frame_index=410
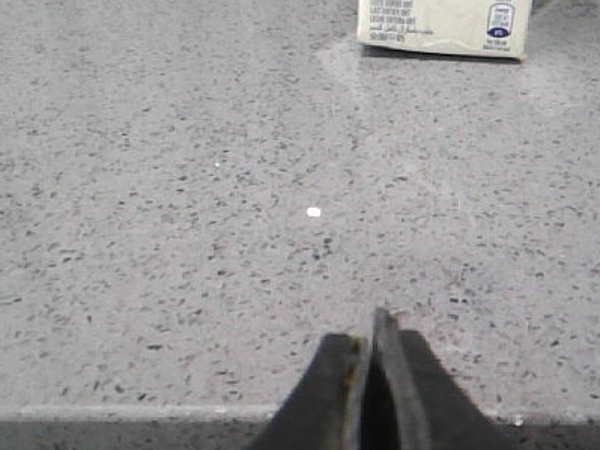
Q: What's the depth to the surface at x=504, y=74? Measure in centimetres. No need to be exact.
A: 30 centimetres
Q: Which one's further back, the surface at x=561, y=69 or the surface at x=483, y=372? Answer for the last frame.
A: the surface at x=561, y=69
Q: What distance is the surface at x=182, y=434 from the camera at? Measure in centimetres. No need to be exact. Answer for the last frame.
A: 17 centimetres
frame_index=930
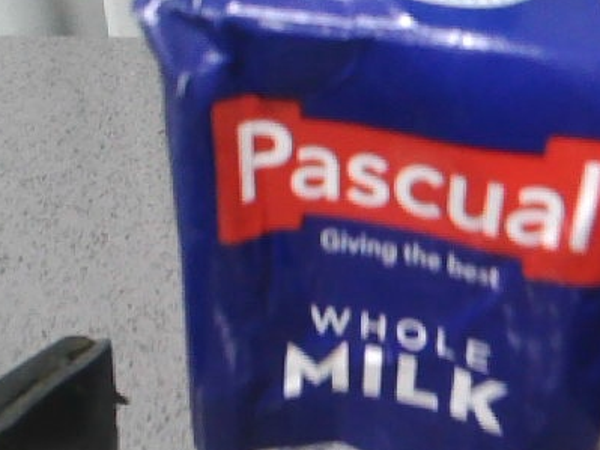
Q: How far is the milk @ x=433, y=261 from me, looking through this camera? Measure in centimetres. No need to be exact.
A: 10 centimetres
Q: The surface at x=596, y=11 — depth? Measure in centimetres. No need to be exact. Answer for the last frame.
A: 9 centimetres
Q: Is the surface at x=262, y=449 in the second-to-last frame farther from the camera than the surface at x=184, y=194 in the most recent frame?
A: no
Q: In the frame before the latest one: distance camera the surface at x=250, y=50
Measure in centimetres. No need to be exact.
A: 33 centimetres
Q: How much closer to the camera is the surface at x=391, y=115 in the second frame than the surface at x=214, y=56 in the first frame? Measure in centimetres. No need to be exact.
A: 24 centimetres
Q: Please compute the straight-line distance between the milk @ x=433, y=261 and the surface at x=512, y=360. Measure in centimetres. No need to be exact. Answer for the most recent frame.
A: 2 centimetres
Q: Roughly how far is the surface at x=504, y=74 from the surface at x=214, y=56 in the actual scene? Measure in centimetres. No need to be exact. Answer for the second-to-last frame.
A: 13 centimetres
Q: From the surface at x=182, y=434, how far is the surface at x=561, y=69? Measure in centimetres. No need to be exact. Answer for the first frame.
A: 22 centimetres
